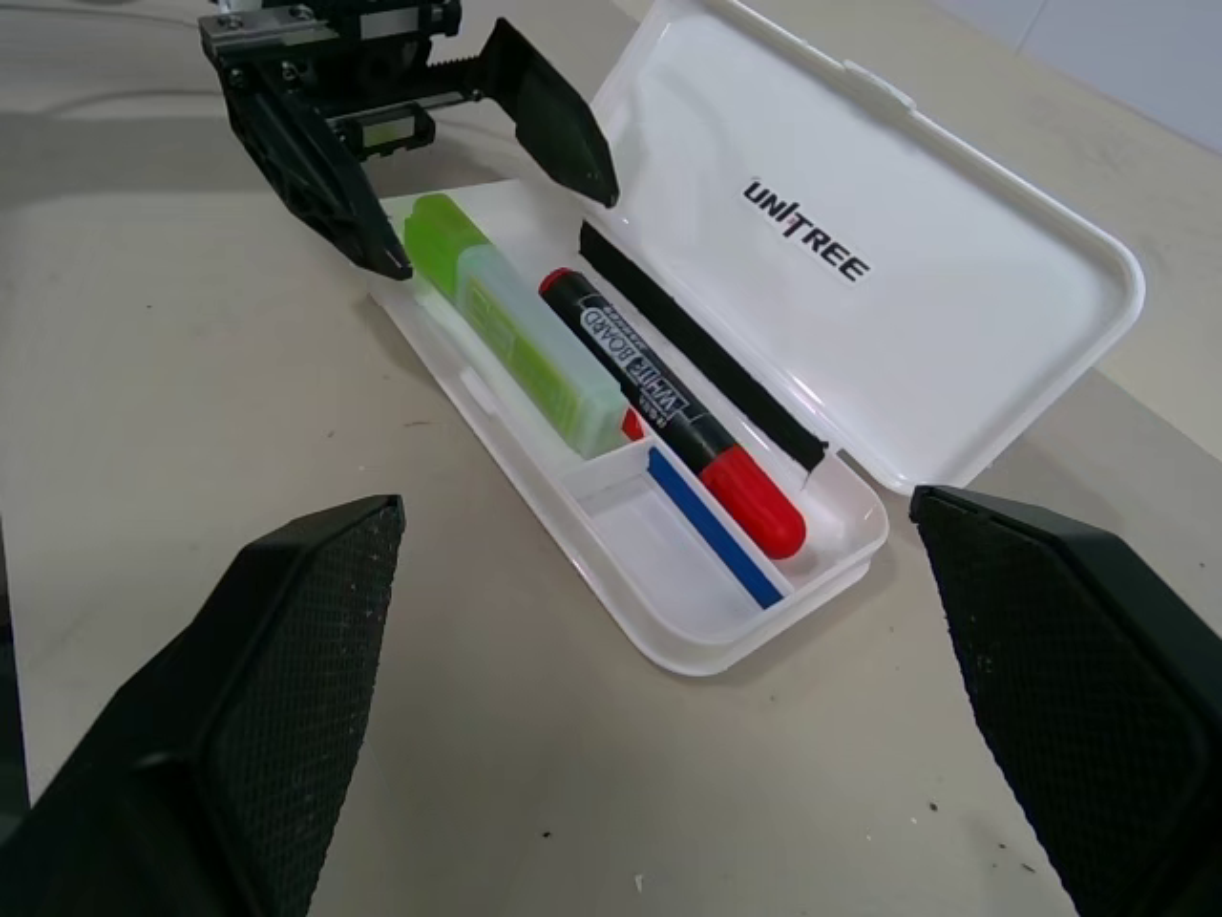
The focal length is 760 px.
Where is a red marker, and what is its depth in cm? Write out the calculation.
Position in the image: (684, 425)
Endpoints: (655, 429), (692, 395)
Size in the image = sqrt((692 - 655)^2 + (429 - 395)^2) = 50 px
Actual size ≈ 1.7 cm
Depth = focal length * actual size / size in the image = 760 * 1.7 / 50 = 25.8 cm
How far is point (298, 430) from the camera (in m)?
0.232
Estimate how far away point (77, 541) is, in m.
0.195
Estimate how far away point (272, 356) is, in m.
0.250
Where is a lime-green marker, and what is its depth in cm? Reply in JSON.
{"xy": [575, 392], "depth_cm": 23.6}
